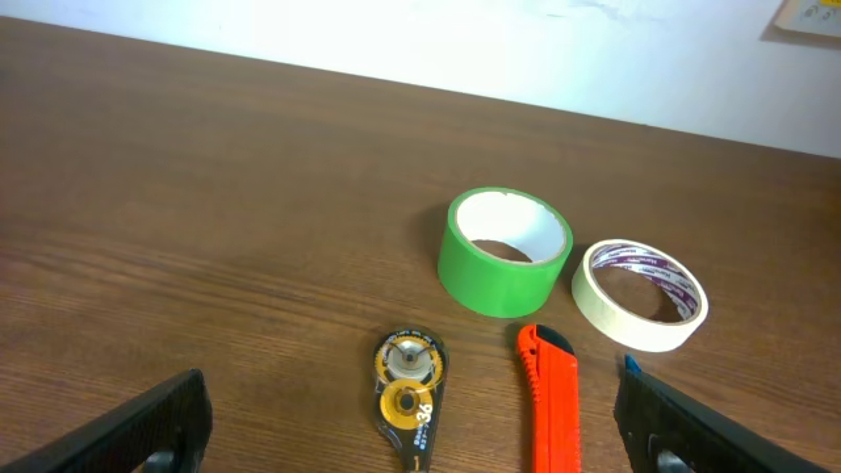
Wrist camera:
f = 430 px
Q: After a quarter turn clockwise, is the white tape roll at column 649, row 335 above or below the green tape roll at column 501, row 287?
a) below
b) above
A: a
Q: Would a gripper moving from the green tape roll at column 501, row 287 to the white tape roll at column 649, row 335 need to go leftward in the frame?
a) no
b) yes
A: a
